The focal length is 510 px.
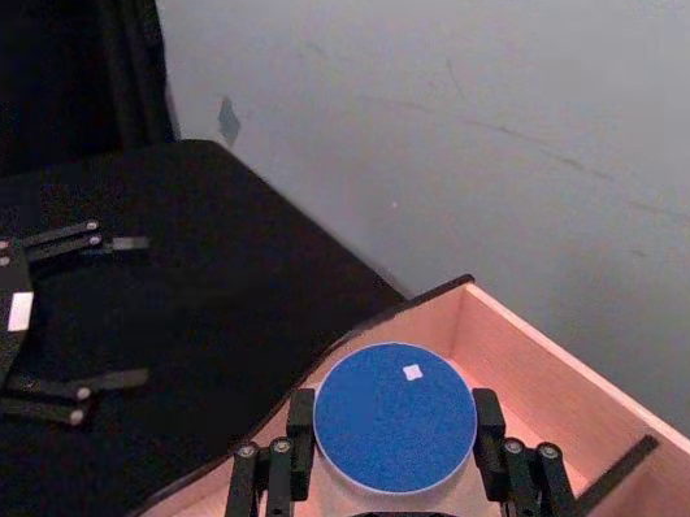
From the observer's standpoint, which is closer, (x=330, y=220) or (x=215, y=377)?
(x=215, y=377)

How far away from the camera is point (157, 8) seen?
0.761 metres

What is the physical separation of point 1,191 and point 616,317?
65.4 cm

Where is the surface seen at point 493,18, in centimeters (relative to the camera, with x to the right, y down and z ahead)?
(8.9, -14.4, 29.8)

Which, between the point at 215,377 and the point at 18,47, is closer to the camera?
the point at 215,377

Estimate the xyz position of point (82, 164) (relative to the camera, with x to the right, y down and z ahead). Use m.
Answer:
(-0.340, -0.123, 0.674)

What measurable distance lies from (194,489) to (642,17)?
0.293 metres

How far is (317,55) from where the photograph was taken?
0.464m

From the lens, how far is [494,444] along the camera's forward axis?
0.467 feet

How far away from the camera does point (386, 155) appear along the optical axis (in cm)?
43.1

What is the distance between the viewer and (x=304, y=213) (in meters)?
0.596

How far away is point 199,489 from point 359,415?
11.2cm

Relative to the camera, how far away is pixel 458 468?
0.137 meters

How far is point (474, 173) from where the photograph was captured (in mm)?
355

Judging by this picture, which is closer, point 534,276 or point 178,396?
point 534,276

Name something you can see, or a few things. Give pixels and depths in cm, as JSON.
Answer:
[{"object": "blue lid", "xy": [395, 415], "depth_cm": 14.6}]

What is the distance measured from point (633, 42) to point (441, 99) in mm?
139

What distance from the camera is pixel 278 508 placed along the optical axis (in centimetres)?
12.1
